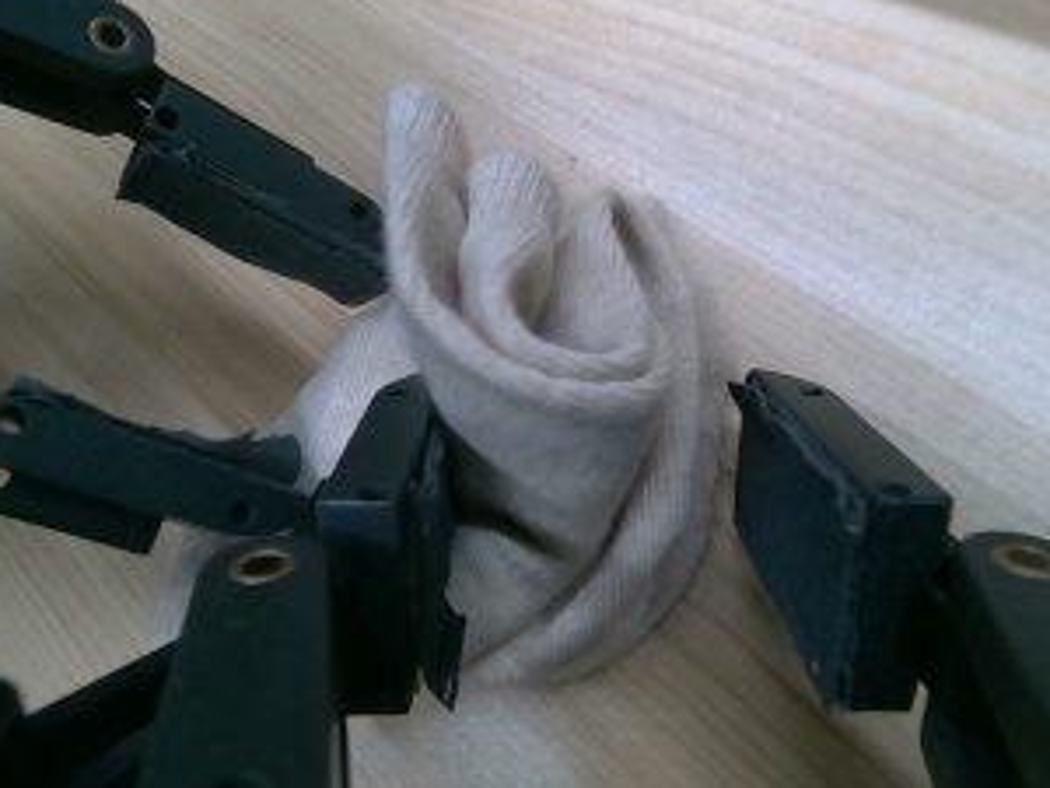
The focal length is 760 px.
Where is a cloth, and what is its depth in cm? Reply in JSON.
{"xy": [596, 530], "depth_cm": 8.4}
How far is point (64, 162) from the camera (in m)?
0.182
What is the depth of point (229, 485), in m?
0.095
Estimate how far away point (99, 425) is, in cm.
8.9
